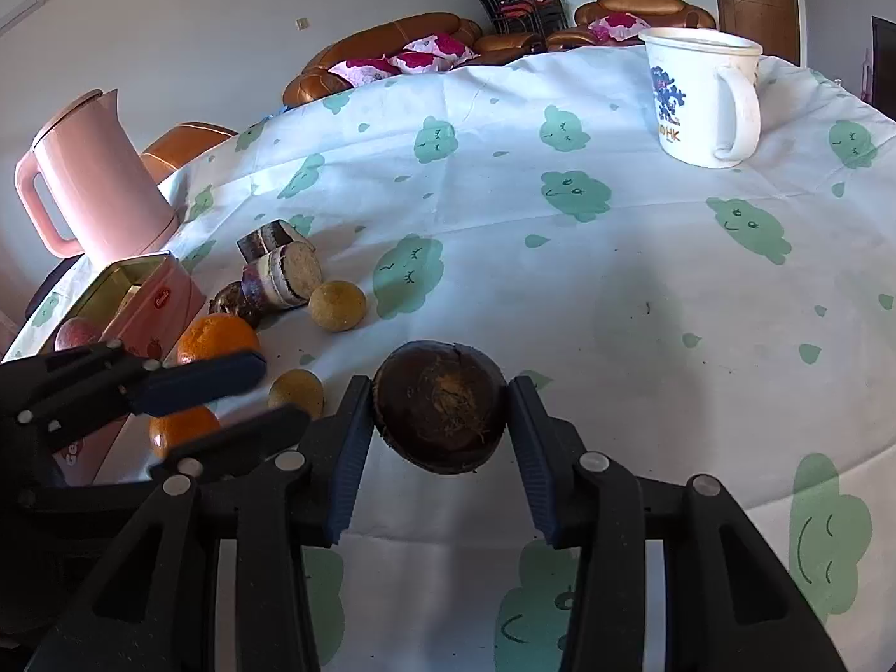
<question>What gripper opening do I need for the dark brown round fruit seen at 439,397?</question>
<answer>38 millimetres</answer>
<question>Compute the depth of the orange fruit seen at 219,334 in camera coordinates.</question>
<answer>172 millimetres</answer>
